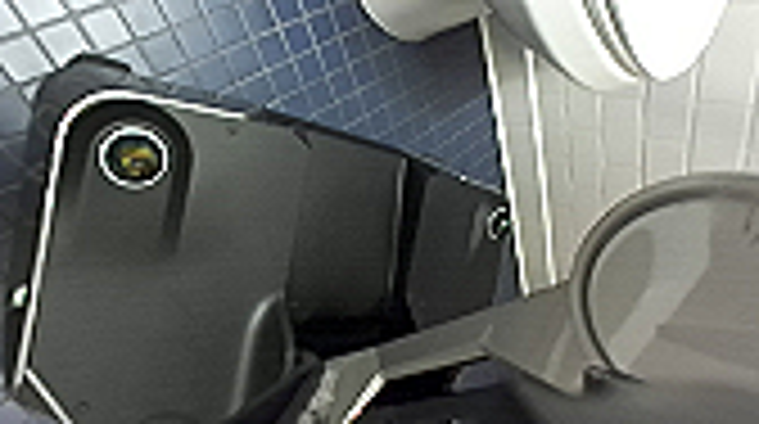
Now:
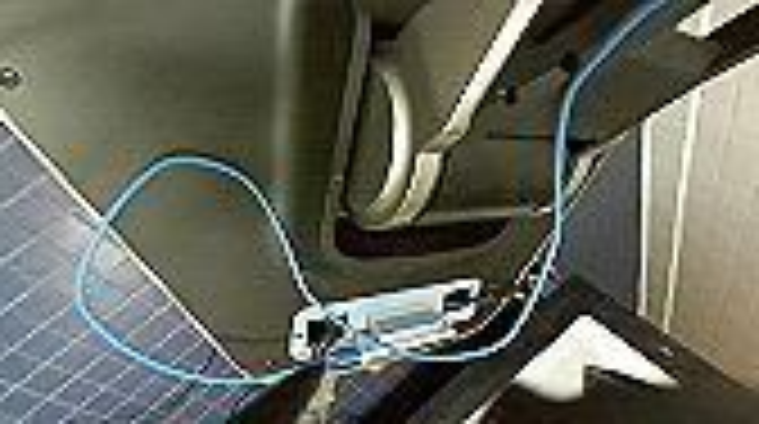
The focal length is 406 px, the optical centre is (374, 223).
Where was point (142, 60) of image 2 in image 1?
[159, 385]
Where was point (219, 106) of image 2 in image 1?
[199, 399]
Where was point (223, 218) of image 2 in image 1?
out of view
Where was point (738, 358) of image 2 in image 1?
out of view
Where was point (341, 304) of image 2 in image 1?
out of view
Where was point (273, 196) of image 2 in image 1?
out of view
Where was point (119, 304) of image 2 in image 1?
out of view
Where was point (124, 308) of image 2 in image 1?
out of view
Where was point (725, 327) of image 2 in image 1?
out of view
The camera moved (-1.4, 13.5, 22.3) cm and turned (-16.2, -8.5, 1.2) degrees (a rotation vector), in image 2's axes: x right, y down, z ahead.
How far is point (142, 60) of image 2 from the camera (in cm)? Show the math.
Same point in image 1: (159, 385)
Lens distortion: small
Without the rotation = (159, 385) rotated by (16.2, 8.5, -1.2) degrees = (244, 260)
Shift in y = 260 − 60 = 200 px
Pixels from centre = 260 − 223 = 37 px
Depth = (focal length × move down − pixels from centre × move ahead) / shift = (406 × 13.5 − 37 × 22.3) / 200 = (5481 − 825.1) / 200 = 4655.9 / 200 = 23.3 cm
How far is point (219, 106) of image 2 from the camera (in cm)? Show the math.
Same point in image 1: (199, 399)
Lens distortion: small
Without the rotation = (199, 399) rotated by (16.2, 8.5, -1.2) degrees = (279, 272)
Shift in y = 272 − 106 = 166 px
Pixels from centre = 272 − 223 = 49 px
Depth = (focal length × move down − pixels from centre × move ahead) / shift = (406 × 13.5 − 49 × 22.3) / 166 = (5481 − 1092.7) / 166 = 4388.3 / 166 = 26.4 cm
